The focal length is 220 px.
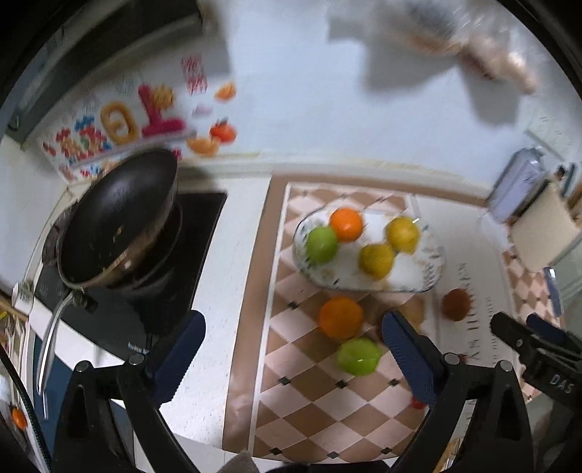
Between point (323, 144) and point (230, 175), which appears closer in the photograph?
point (323, 144)

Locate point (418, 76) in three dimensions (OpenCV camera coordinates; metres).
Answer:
(0.219, -0.297, 0.256)

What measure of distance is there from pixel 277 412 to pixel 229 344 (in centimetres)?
12.7

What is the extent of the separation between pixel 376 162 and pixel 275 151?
0.225 m

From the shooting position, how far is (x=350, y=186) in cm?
46.8

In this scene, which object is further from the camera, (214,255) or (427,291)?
(214,255)

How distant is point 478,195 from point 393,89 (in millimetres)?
390

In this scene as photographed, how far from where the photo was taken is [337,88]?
31.7cm

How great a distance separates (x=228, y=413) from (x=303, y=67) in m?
0.562

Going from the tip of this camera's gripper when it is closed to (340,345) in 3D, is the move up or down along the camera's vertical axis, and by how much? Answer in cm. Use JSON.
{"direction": "down", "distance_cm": 11.1}

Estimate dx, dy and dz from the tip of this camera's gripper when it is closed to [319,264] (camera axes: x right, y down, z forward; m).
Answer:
(0.042, -0.008, 0.216)

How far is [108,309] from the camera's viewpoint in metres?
0.333

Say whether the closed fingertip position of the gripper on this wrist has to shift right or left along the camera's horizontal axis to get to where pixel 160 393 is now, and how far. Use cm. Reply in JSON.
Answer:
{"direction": "left", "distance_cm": 4.8}

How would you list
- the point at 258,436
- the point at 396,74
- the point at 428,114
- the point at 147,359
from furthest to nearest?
the point at 428,114 → the point at 396,74 → the point at 258,436 → the point at 147,359

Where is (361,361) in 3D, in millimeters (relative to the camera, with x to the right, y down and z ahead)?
(87, 145, 247)

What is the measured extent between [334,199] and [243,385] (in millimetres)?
383

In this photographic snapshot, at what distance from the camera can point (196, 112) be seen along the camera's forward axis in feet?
1.208

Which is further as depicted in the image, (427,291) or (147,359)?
(427,291)

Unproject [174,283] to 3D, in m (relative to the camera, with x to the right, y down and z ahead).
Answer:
(-0.214, 0.067, 0.362)

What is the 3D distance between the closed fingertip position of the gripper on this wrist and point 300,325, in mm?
211

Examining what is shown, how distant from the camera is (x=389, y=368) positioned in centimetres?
27.8

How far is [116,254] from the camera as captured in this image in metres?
0.336

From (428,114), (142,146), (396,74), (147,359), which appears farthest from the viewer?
(142,146)

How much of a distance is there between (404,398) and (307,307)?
0.219 meters

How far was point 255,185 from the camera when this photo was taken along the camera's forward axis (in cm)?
48.2

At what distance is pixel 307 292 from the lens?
35.1 cm

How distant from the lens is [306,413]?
0.253 metres
